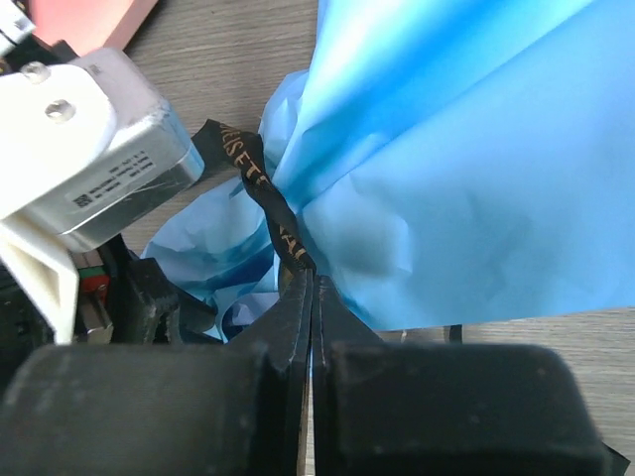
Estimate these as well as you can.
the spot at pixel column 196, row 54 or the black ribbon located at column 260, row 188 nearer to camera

The black ribbon located at column 260, row 188.

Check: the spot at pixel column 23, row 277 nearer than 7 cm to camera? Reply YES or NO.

NO.

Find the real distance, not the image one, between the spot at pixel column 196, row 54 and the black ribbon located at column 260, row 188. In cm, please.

About 14.7 cm.

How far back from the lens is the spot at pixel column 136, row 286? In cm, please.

About 12.0 cm.

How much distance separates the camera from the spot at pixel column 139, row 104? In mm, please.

About 88 mm.

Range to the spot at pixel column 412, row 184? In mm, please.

About 162 mm.

